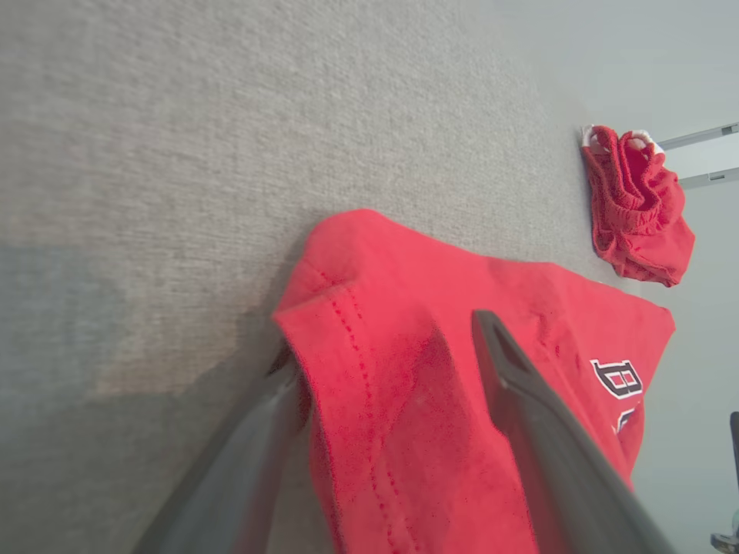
Could you estimate how far the point at 85,308 is from the camera? No need to be exact. -> About 9cm.
What distance separates the point at 134,87 from the camera? No need to be exact. -> About 9cm.
Please report the distance between the lens and the point at 142,24. No need to be exact. -> About 10cm.
Find the depth of the point at 461,211. No need to be exact. -> About 18cm.
Find the distance between the point at 134,87 and the point at 45,488. No need to be exact. -> About 9cm.
Give me the depth of the point at 202,430. No need to be exact. -> About 10cm.
